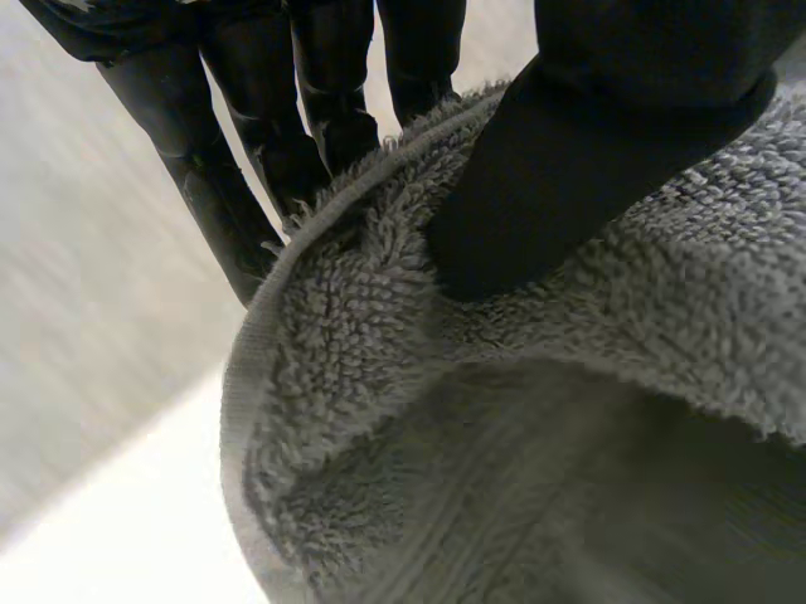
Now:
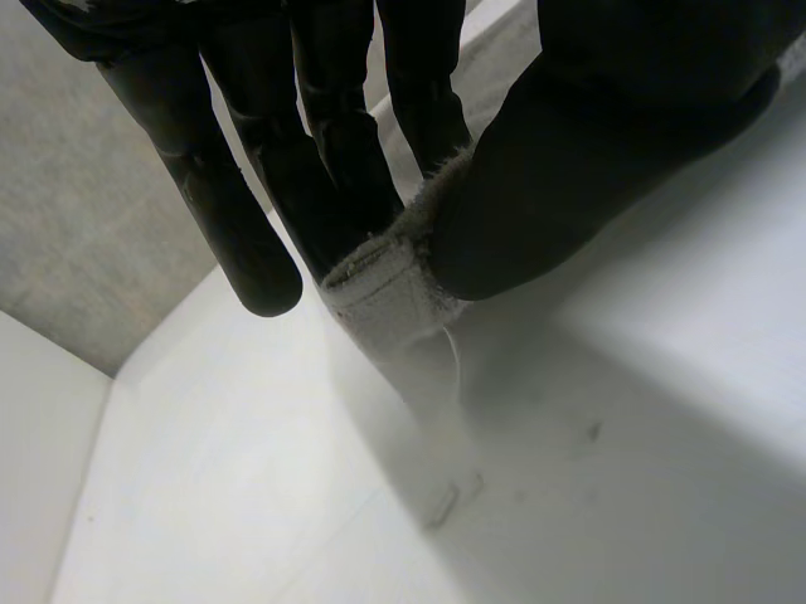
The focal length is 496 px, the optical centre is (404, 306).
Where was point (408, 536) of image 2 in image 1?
out of view
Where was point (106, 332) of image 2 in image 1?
out of view
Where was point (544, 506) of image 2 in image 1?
out of view
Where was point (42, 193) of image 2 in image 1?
out of view
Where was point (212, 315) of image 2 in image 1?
[34, 545]
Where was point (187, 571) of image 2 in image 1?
out of view
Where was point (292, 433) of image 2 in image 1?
out of view
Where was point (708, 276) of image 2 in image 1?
out of view
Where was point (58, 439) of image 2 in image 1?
out of view
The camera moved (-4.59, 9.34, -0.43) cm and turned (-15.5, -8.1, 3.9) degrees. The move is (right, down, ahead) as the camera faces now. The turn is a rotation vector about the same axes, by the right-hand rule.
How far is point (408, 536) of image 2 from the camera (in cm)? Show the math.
Same point in image 1: out of view, so can't triangulate
Estimated depth ≈ 16.8 cm
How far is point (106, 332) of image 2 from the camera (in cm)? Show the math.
Same point in image 1: out of view, so can't triangulate
Estimated depth ≈ 63.8 cm
